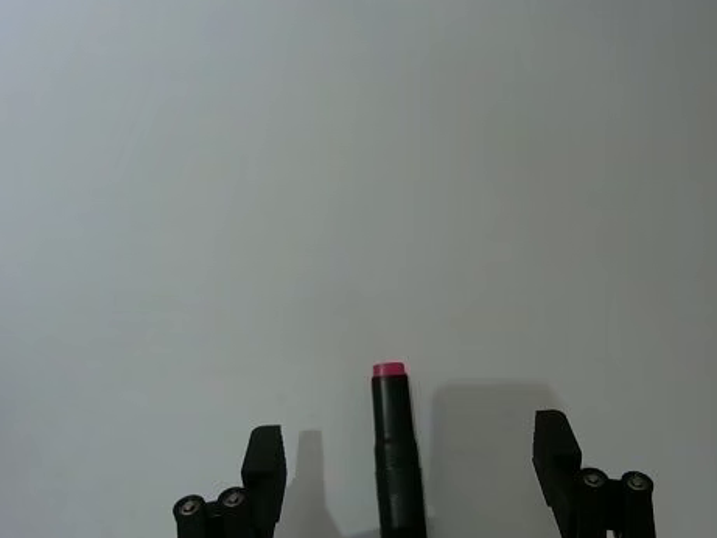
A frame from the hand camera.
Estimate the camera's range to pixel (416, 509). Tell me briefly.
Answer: Depth: 22.1 cm.
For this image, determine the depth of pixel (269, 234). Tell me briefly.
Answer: Maybe 27.3 cm.
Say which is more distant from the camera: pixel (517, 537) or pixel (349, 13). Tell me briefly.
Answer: It would be pixel (349, 13).
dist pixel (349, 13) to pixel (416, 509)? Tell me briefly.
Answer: Around 24.9 cm.
